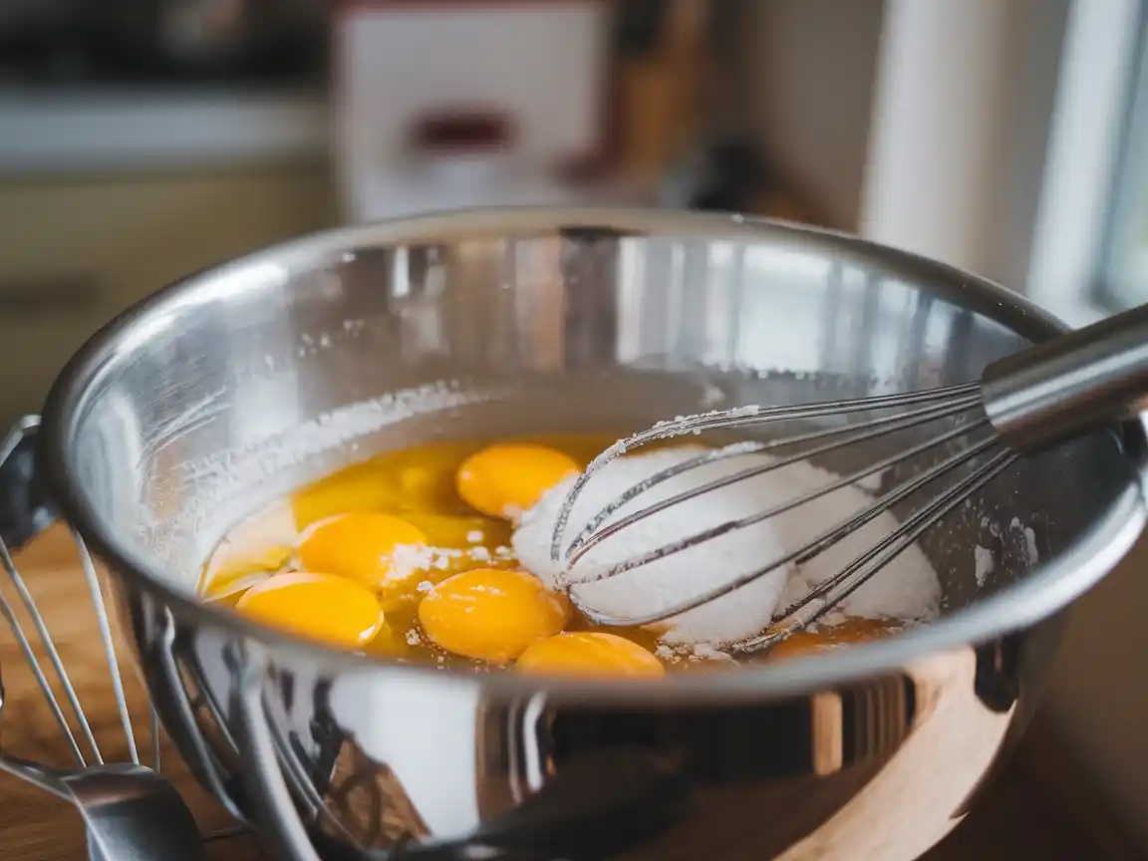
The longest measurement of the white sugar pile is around 11.2 cm.
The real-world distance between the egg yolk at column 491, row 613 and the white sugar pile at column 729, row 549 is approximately 6.9 cm.
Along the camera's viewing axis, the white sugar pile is 51.7 cm out.
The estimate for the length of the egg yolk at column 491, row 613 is 3.8 cm.
